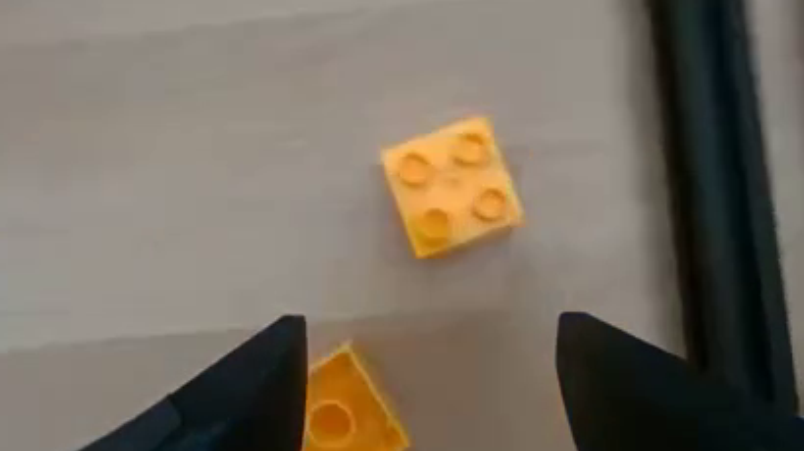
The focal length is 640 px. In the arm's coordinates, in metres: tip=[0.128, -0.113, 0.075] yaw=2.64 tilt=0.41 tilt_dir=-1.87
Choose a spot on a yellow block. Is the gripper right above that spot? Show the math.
Yellow block: pixel (355, 434)
Where the gripper would land: (445, 309)
Gap right in the picture ≈ -0.024 m
Gap up in the picture ≈ -0.033 m
Picture right, in the arm's axes = (cos(yaw), sin(yaw)) = (cos(2.64), sin(2.64)) = (-0.877, 0.481)
Picture up, in the arm's axes = (-sin(yaw), cos(yaw)) = (-0.481, -0.877)
Move = gap right × picture right + gap up × picture up = -0.024 × (-0.877, 0.481) + (-0.033) × (-0.481, -0.877) = (0.037, 0.017) m
New position = tip + move = (0.128, -0.113) + (0.037, 0.017) = (0.165, -0.096) m
Distance to move = √(0.037² + 0.017²) = 0.041 m
Lined up (within 0.02 m)? 0.041 ≥ 0.02, so no
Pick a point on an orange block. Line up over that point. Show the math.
Orange block: pixel (452, 187)
Where the gripper would land: (445, 309)
Gap right in the picture ≈ 0.001 m
Gap up in the picture ≈ 0.035 m
Picture right, in the arm's axes = (cos(yaw), sin(yaw)) = (cos(2.64), sin(2.64)) = (-0.877, 0.481)
Picture up, in the arm's axes = (-sin(yaw), cos(yaw)) = (-0.481, -0.877)
Move = gap right × picture right + gap up × picture up = 0.001 × (-0.877, 0.481) + 0.035 × (-0.481, -0.877) = (-0.018, -0.030) m
New position = tip + move = (0.128, -0.113) + (-0.018, -0.030) = (0.110, -0.143) m
Distance to move = √((-0.018)² + (-0.030)²) = 0.035 m
Lined up already (within 0.02 m)? 0.035 ≥ 0.02, so no
